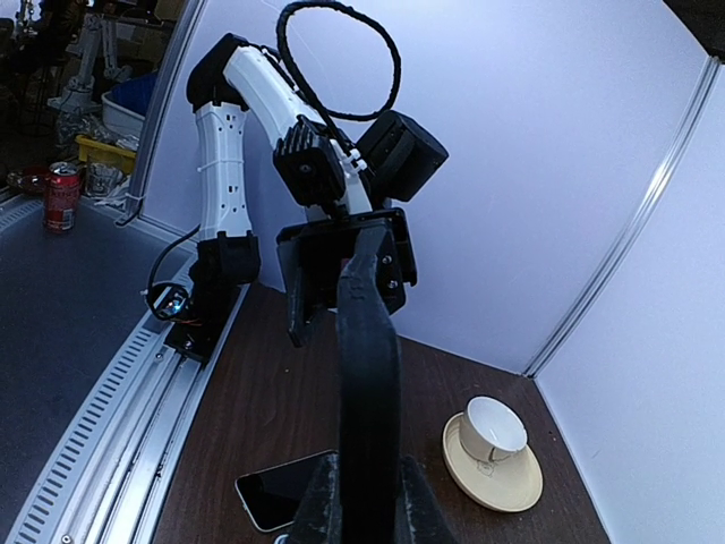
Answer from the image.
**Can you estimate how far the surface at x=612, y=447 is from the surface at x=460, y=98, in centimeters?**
73.2 centimeters.

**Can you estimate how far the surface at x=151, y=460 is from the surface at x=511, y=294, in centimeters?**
75.7 centimeters.

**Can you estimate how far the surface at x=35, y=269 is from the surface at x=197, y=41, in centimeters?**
47.2 centimeters.

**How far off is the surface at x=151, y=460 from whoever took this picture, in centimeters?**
32.9 centimeters.

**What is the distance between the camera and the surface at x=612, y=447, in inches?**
23.5 inches.

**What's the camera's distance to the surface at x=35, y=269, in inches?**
17.2 inches.

